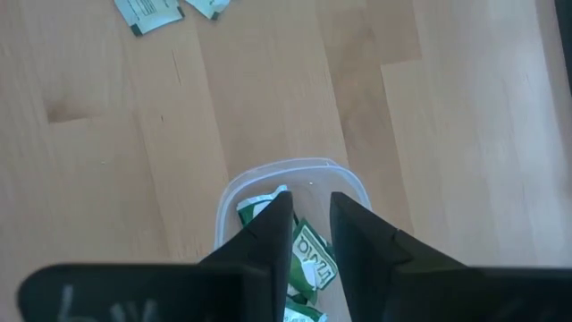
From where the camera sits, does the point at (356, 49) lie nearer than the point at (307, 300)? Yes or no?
No
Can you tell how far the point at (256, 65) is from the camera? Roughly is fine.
21 centimeters
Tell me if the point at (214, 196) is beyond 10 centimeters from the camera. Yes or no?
Yes
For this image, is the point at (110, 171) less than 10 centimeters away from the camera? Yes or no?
No
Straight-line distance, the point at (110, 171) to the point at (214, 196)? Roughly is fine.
6 centimeters
